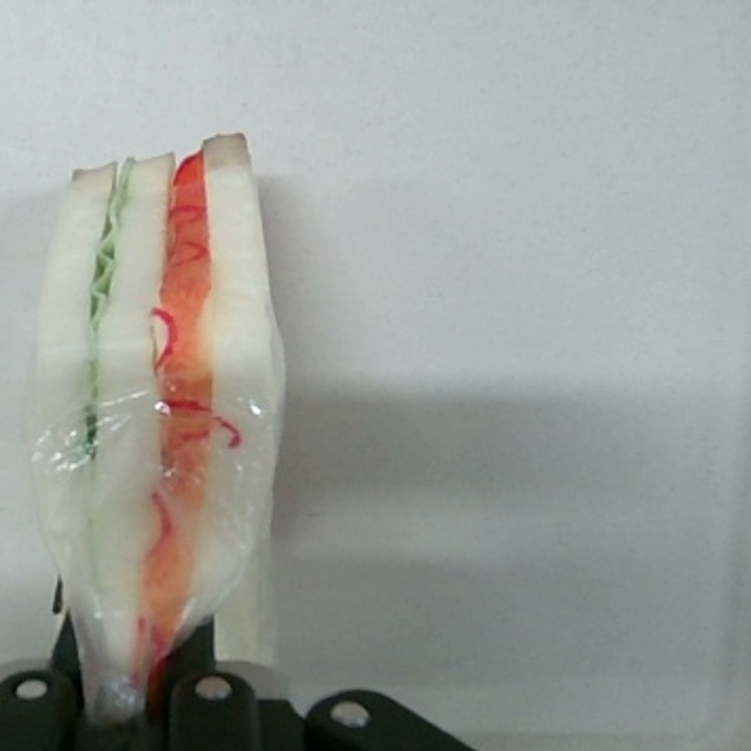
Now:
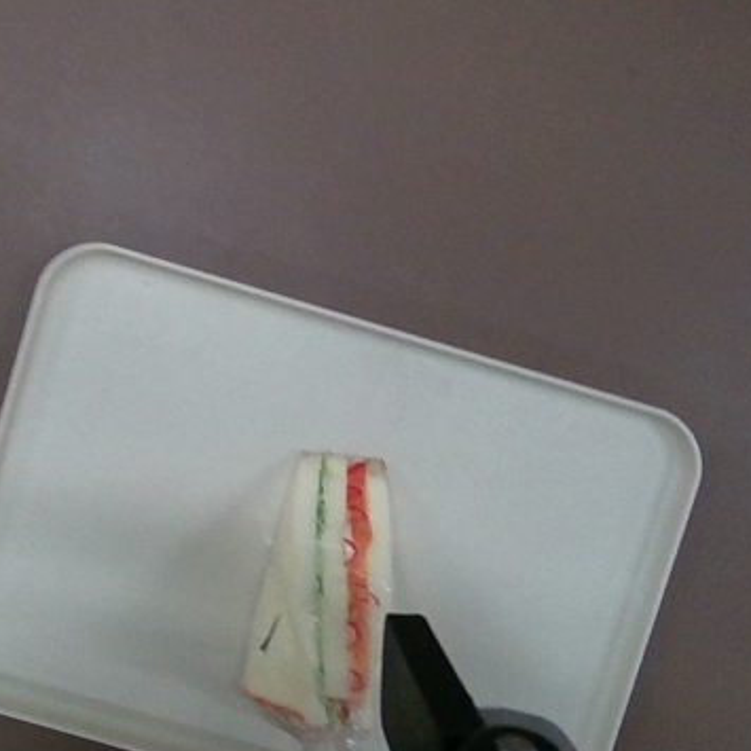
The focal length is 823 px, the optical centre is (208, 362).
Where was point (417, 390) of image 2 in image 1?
[261, 15]
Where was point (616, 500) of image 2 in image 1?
[703, 118]
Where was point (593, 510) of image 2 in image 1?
[661, 152]
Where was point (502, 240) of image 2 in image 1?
out of view
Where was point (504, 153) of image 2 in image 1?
out of view
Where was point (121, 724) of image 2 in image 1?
out of view
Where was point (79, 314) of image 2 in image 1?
out of view
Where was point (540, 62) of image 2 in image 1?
out of view
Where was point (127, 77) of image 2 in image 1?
out of view
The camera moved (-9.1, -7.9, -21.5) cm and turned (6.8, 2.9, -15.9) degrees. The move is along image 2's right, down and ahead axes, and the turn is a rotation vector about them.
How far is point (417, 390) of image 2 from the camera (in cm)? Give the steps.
Match in image 1: (261, 15)
Lens distortion: small
With the camera's turn undone = (261, 15) rotated by (-6.8, -2.9, 15.9) degrees = (294, 146)
Disparity in y = 146 − 390 = -244 px
Pixels from centre = 146 − 362 = -216 px
Depth = (focal length × move down − pixels from centre × move ahead) ÷ disparity = (823 × (-7.9) − (-216) × (-21.5)) ÷ (-244) = (-6501.7 − 4644) ÷ (-244) = -11145.7 ÷ (-244) = 45.7 cm
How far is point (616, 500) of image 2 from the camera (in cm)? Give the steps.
Match in image 1: (703, 118)
Lens distortion: small
With the camera's turn undone = (703, 118) rotated by (-6.8, -2.9, 15.9) degrees = (672, 356)
Disparity in y = 356 − 500 = -144 px
Pixels from centre = 356 − 362 = -6 px
Depth = (focal length × move down − pixels from centre × move ahead) ÷ disparity = (823 × (-7.9) − (-6) × (-21.5)) ÷ (-144) = (-6501.7 − 129) ÷ (-144) = -6630.7 ÷ (-144) = 46.0 cm
